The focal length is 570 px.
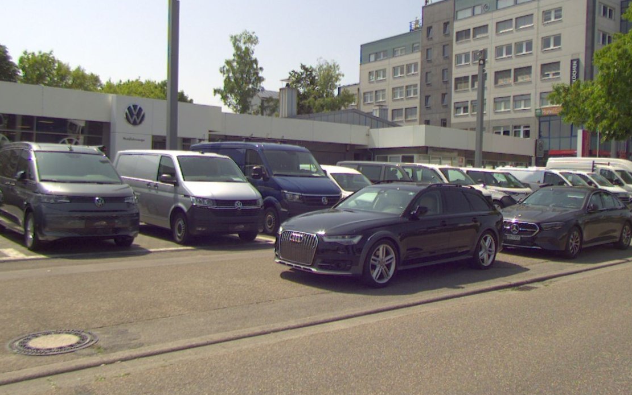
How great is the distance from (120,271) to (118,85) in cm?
7014

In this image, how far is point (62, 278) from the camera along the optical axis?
781 cm

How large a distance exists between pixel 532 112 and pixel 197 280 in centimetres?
6276

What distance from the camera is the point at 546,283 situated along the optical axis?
916 cm

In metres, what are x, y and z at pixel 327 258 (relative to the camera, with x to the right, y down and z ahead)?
(0.15, 0.83, 7.97)

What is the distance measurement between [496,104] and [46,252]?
213ft

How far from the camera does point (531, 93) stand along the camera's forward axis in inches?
2535

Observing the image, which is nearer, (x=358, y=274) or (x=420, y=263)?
(x=358, y=274)

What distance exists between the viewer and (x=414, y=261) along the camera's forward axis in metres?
8.90

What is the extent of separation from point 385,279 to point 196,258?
11.5ft

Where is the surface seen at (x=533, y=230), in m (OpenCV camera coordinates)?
(4.52, 0.66, 11.90)

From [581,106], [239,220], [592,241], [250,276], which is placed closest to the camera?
[250,276]

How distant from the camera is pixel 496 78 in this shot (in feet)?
223

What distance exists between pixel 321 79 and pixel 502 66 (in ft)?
75.5

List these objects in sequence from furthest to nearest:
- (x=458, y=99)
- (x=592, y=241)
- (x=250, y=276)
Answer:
(x=458, y=99)
(x=592, y=241)
(x=250, y=276)

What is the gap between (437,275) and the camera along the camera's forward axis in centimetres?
933

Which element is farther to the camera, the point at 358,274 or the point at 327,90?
the point at 327,90

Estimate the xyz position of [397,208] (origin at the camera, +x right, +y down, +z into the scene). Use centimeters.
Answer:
(146, 18, 1019)

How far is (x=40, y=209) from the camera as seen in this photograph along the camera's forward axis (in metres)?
9.71

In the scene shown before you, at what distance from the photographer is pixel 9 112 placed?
2103 centimetres

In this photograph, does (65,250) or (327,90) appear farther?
(327,90)

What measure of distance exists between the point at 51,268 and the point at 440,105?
7048 centimetres

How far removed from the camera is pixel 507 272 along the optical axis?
989 centimetres
